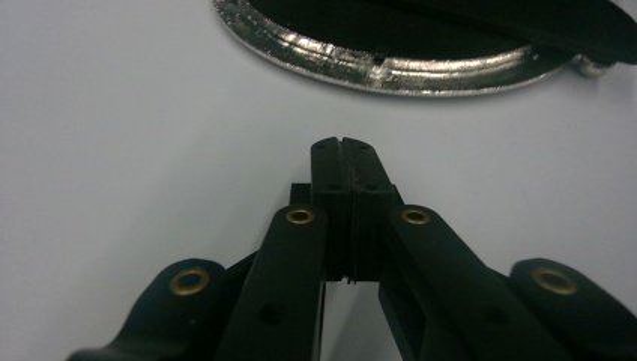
The photo places the spot at pixel <214, 54> at a depth of 0.152 metres.
The distance from the spot at pixel <516, 239> to the spot at pixel <422, 110> is 0.061 metres.
In this image, the depth of the spot at pixel <178, 333> is roughly 0.050 metres.
